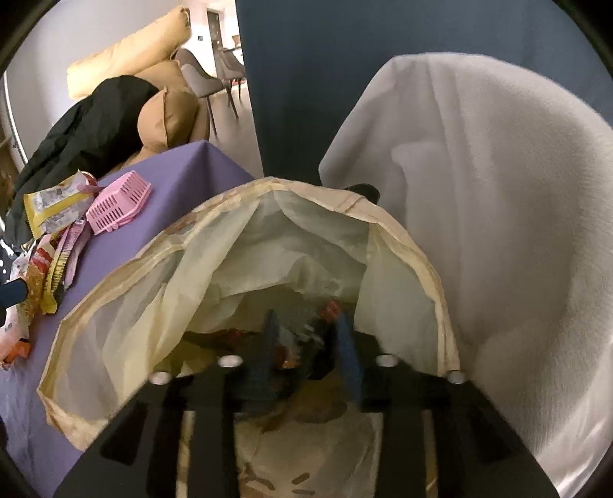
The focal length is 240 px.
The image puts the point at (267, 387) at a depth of 64mm.
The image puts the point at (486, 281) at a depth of 89mm.
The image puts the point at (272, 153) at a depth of 319mm.
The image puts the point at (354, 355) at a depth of 80mm.
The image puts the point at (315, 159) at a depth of 324mm.
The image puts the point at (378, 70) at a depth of 211mm.
